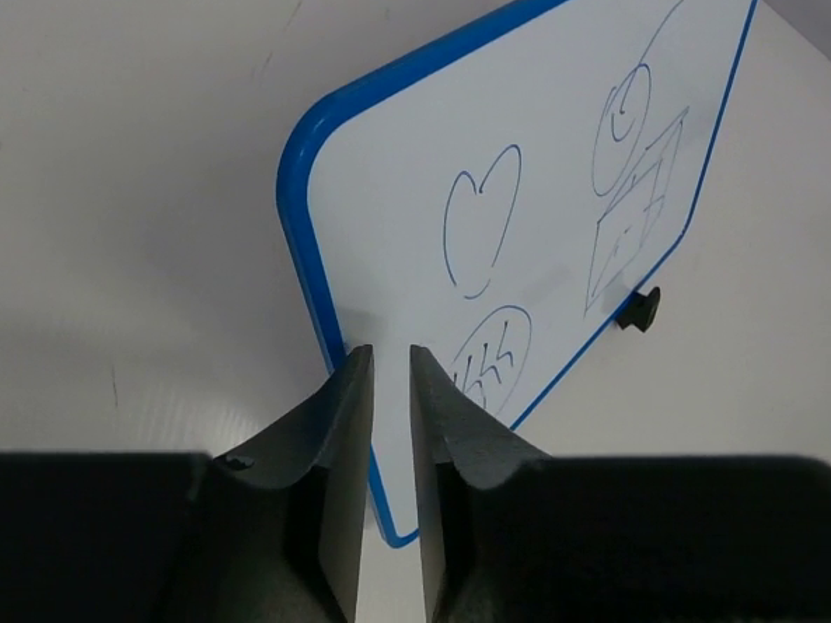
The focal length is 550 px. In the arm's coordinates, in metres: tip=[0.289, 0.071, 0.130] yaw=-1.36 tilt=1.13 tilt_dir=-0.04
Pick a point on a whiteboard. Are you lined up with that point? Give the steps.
Whiteboard: at (481, 196)
Where the gripper would land if it went straight down: (278, 374)
Error right in the image: about 0.027 m
Error up in the image: about 0.048 m
Image right, in the arm's axes = (cos(yaw), sin(yaw)) = (cos(-1.36), sin(-1.36)) = (0.209, -0.978)
Image up, in the arm's axes = (-sin(yaw), cos(yaw)) = (0.978, 0.209)
Move = error right * image right + error up * image up = 0.027 * (0.209, -0.978) + 0.048 * (0.978, 0.209) = (0.053, -0.016) m
Goal = tip + move = (0.289, 0.071) + (0.053, -0.016) = (0.342, 0.055) m
Length of the move = sqrt(0.053^2 + (-0.016)^2) = 0.055 m
Lined up (within 0.02 m)? 0.055 >= 0.02, so no
